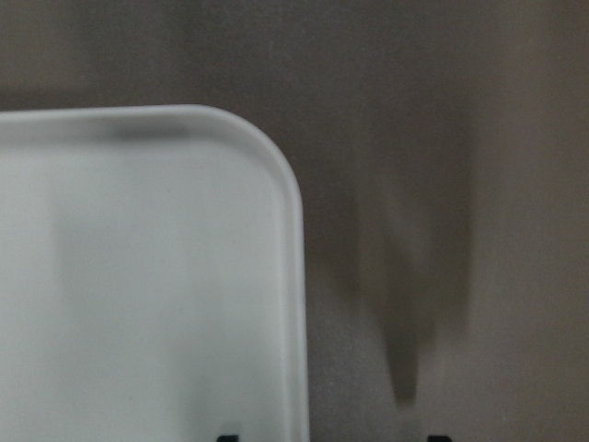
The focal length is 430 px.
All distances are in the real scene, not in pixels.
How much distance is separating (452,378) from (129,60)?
6.53 inches

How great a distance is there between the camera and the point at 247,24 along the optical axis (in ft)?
0.46

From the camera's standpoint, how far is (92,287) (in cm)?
15.3

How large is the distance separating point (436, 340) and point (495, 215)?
0.171 feet

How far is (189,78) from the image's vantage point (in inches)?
5.57

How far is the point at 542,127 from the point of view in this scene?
5.89 inches

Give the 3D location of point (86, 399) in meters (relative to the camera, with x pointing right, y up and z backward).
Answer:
(-0.080, -0.068, -0.162)

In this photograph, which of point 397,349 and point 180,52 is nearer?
point 180,52

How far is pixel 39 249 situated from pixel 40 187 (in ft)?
0.07

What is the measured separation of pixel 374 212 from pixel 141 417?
11.9 centimetres

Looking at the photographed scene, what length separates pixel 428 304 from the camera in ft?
0.53

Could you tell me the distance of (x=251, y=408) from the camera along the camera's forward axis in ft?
0.54

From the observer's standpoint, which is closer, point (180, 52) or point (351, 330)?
point (180, 52)

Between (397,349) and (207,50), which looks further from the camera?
(397,349)

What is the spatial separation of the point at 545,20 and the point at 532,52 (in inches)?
0.43

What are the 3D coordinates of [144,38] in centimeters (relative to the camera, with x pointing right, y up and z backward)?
(-4.9, 5.9, -13.9)

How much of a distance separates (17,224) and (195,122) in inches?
2.83

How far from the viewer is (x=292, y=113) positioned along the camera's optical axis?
5.71 inches

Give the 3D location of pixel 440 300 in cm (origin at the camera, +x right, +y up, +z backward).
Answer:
(5.5, -3.1, -16.1)

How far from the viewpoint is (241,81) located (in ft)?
0.47

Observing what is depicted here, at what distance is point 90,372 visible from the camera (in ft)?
0.52
